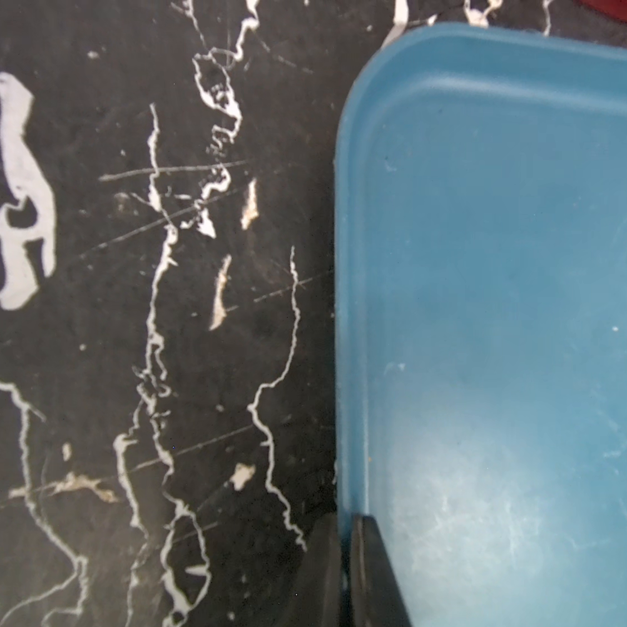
In gripper terms, how much left/right and up/down until the tool tip points at the blue tray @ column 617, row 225? Give it in mm. Roughly is fine. Just the number. Count right and down as positive.
[85, -61]

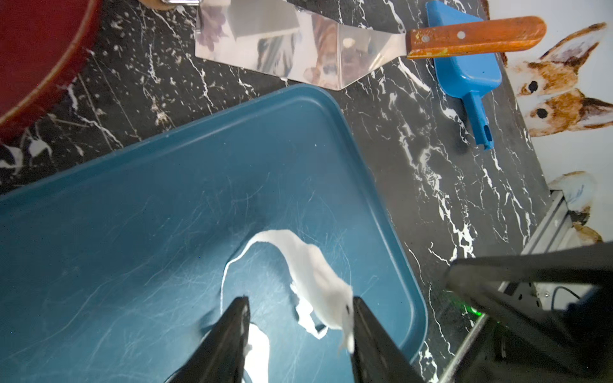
In gripper terms, how much left/right and up/down until the tool tip points at the metal scraper @ column 267, row 36? Give it in mm. Roughly is fine. Just the number. Use signs: + is right and down.
[-29, -114]

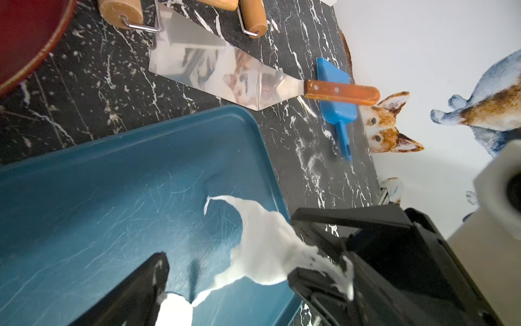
In gripper terms, how much left/right and up/down until the tool tip points at the metal scraper? Give it in mm. Roughly is fine. Just the number. Positive means right and down.
[-67, -91]

